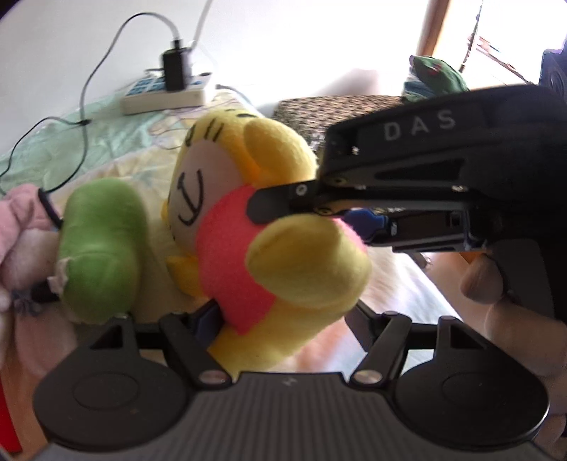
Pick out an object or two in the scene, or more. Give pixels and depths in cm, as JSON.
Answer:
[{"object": "green plush", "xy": [103, 248], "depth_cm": 12.2}]

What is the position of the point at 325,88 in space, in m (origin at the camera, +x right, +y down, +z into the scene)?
(0.107, -0.468, 0.739)

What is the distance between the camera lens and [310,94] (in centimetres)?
72.7

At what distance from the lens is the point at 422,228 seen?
130 millimetres

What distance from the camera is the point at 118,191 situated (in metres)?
0.154

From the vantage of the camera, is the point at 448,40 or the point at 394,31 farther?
the point at 448,40

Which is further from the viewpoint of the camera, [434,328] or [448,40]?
[448,40]

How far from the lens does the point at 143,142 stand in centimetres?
29.3

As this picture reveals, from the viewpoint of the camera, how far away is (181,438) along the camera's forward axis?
0.037 meters

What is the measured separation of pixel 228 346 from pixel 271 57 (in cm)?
67.8

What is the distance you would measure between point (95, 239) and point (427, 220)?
7.47 inches

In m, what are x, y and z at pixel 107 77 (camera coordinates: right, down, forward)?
(-0.376, -0.322, 0.361)

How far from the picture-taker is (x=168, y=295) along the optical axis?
0.176 metres

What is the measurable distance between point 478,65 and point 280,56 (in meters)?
1.107

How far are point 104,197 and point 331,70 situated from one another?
77.7 cm

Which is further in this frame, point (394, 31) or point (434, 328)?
point (394, 31)

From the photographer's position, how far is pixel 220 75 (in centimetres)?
52.5

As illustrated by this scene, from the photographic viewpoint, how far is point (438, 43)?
0.741 meters
